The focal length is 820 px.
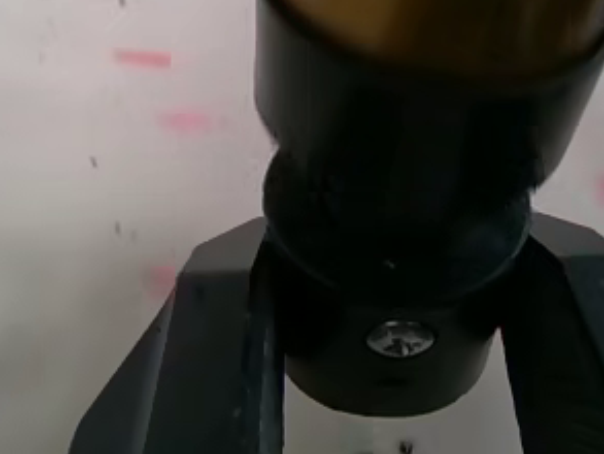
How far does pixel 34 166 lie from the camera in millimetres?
137

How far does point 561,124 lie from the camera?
0.07m

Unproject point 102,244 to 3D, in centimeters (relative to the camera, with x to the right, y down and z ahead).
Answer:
(-3.1, 0.3, 12.7)

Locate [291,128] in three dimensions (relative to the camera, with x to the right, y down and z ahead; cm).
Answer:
(-0.1, -0.8, 6.9)

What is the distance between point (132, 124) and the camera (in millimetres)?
146

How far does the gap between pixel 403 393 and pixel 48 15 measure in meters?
0.12

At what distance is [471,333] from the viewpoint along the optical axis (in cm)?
8.5

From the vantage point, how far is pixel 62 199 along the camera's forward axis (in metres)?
0.13

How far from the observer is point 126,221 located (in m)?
0.13

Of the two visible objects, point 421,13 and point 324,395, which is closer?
point 421,13

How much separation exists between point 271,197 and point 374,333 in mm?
17

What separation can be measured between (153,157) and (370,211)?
76 mm

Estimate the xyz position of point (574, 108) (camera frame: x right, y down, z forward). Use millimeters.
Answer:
(22, -10, 67)

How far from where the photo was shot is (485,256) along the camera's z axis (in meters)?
0.08

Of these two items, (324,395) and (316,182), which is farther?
(324,395)

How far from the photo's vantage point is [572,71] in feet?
0.20

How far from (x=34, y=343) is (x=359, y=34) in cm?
7.5

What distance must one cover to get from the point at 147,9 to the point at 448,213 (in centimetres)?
11.7

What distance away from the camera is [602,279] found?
0.246 ft
